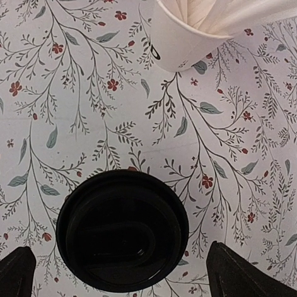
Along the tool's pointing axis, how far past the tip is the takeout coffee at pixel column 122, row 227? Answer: about 2.9 cm
